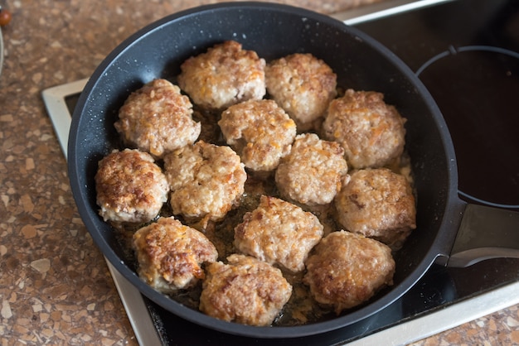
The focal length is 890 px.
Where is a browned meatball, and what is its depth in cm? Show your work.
Position in the image: (244, 291)
Endpoints: (203, 289), (291, 294)
Apparent size = √((291 − 203)² + (294 − 289)²) = 88 px
Physical size ≈ 6.2 cm
Distance = focal length × physical size ÷ apparent size = 890 × 6.2 ÷ 88 = 62.7 cm
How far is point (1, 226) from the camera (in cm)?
69.8
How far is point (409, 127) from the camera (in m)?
0.734
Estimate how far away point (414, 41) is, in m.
0.822
